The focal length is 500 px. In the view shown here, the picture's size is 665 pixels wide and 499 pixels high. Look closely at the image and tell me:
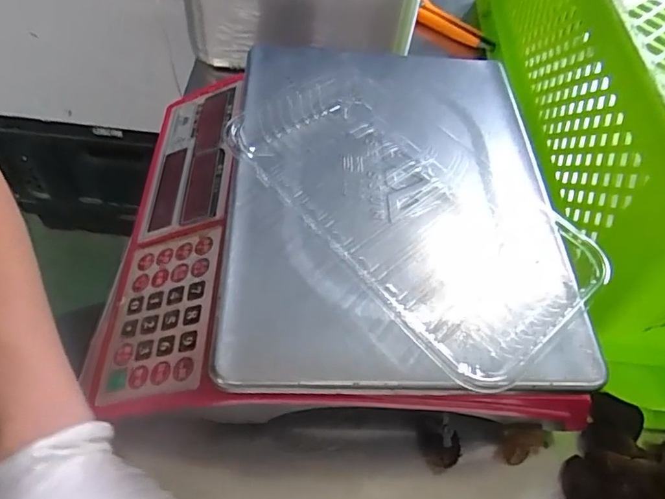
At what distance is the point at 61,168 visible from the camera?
3.830 feet

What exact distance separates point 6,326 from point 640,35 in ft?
1.432

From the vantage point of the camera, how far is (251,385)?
26.3 centimetres

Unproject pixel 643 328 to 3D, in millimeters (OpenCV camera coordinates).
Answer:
(208, 53, 335)

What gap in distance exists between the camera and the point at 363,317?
287mm

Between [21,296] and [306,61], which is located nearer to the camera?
[21,296]

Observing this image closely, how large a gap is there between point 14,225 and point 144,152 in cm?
85.1

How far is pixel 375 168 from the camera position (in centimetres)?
34.7

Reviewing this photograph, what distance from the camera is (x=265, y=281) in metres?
0.294

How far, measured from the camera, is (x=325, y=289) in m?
0.296

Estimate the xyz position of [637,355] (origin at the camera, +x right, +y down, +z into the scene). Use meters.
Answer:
(0.211, 0.073, 0.347)

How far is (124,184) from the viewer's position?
120.2 centimetres

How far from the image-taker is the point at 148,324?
331 millimetres

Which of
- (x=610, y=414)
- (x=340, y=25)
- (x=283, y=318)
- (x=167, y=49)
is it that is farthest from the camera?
(x=167, y=49)

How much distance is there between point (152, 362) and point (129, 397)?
0.079ft

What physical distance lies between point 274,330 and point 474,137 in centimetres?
19.9

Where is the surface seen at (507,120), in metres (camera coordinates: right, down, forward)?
(0.130, -0.096, 0.374)

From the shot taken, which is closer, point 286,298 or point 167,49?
point 286,298

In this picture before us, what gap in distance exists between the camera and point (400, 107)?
0.375 metres

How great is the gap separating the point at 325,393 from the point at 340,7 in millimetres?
370

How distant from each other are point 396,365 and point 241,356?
8.4cm

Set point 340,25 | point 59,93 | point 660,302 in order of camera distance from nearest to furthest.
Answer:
1. point 660,302
2. point 340,25
3. point 59,93

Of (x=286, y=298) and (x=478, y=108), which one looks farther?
(x=478, y=108)
